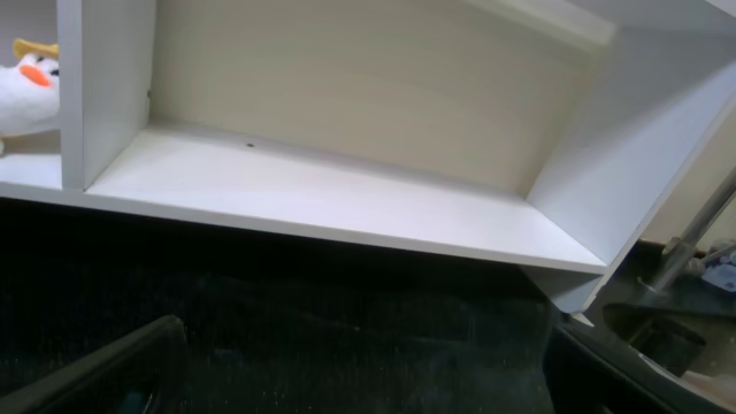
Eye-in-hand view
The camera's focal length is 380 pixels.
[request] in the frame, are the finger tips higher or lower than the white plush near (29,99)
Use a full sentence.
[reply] In the frame, the finger tips appear lower than the white plush near (29,99).
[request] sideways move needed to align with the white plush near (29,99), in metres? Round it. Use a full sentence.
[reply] Lining my fingers up with the white plush near (29,99) takes a sideways move of 0.24 m left.
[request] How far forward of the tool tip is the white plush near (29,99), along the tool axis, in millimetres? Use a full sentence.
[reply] Along the tool axis, the white plush near (29,99) sits beyond the tool tip by 186 mm.
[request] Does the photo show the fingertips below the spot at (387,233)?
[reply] Yes.
